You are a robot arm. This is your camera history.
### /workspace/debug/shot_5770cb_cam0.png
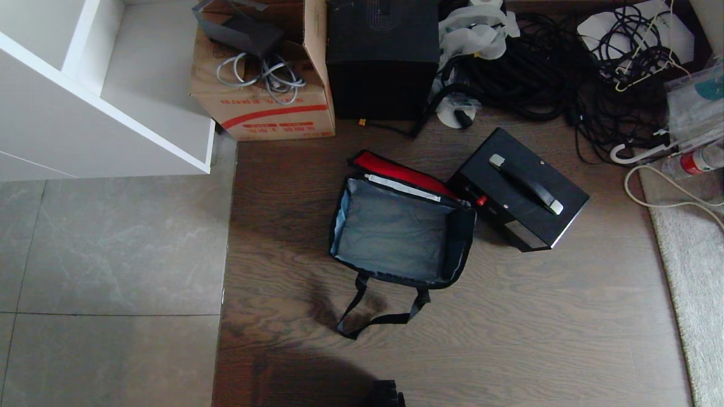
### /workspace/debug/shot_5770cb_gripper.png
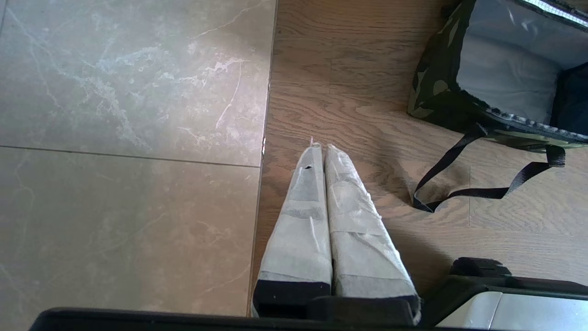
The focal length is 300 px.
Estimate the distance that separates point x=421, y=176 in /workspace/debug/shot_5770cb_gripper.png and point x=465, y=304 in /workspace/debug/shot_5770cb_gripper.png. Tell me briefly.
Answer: Somewhere around 305 millimeters.
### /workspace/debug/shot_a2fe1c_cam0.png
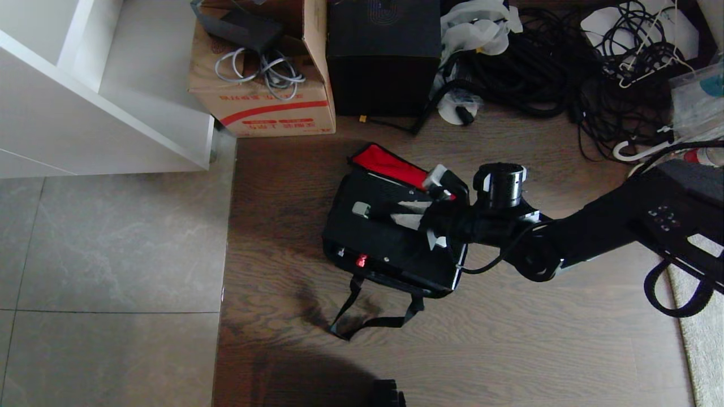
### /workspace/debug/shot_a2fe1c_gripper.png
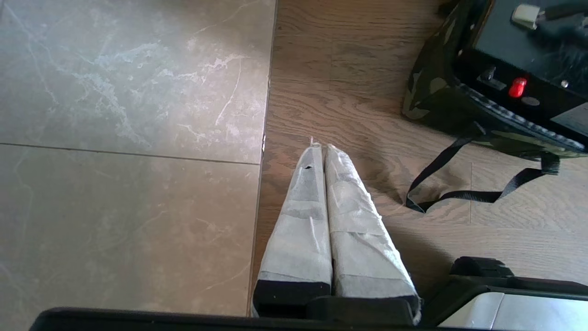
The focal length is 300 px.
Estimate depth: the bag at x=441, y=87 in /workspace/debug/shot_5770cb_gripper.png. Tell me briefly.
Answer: Depth: 491 millimeters.
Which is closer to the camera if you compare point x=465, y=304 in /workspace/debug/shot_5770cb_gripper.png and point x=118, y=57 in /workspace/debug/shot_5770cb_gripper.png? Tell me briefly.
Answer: Pretty sure it's point x=465, y=304 in /workspace/debug/shot_5770cb_gripper.png.
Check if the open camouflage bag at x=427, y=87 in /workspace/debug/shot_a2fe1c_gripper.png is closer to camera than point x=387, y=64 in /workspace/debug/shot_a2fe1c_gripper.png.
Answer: Yes.
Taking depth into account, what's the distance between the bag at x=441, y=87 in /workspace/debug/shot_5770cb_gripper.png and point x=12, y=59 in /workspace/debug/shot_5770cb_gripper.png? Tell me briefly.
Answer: approx 882 millimeters
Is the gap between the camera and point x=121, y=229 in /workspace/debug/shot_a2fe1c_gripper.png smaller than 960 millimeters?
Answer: Yes.
